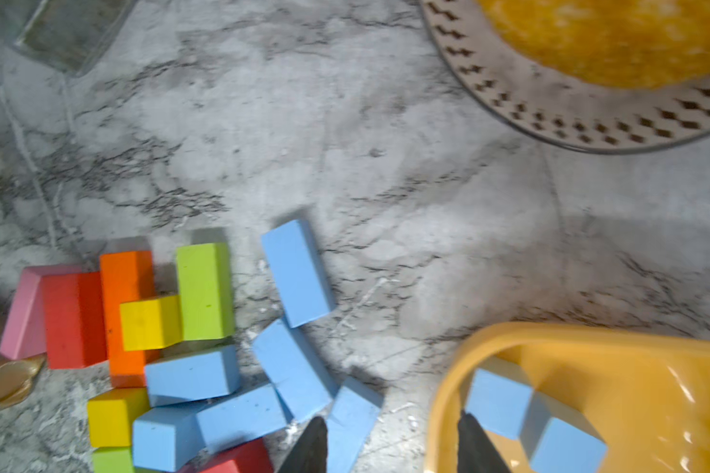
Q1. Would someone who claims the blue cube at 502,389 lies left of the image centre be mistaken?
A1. Yes

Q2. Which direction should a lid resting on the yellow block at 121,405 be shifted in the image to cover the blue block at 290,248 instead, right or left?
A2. Right

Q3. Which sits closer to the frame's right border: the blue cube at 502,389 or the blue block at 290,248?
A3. The blue cube

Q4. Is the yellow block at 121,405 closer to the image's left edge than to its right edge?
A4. Yes

